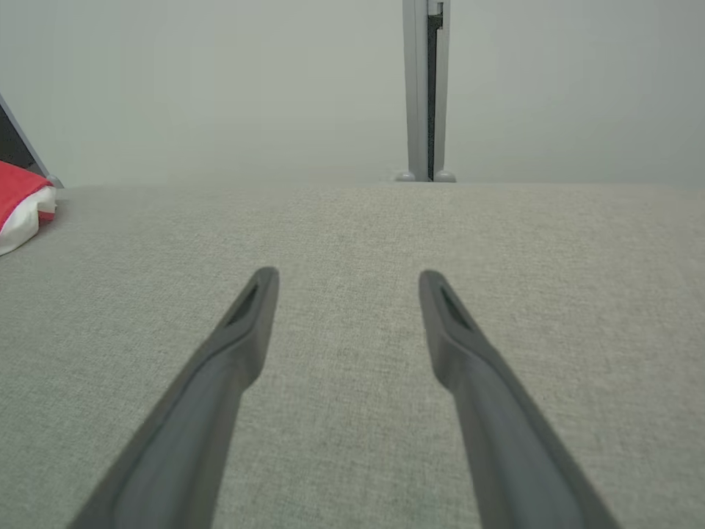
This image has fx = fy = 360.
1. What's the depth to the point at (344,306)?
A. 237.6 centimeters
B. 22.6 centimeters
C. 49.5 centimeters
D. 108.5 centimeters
B. 22.6 centimeters
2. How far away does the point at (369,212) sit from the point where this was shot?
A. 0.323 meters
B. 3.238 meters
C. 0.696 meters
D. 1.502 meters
A. 0.323 meters
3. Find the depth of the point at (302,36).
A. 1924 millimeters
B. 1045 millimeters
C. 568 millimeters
C. 568 millimeters
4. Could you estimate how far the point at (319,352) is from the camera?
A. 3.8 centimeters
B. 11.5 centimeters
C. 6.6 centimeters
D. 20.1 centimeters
D. 20.1 centimeters
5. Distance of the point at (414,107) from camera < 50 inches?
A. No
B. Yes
B. Yes
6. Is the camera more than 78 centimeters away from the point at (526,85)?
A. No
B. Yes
A. No
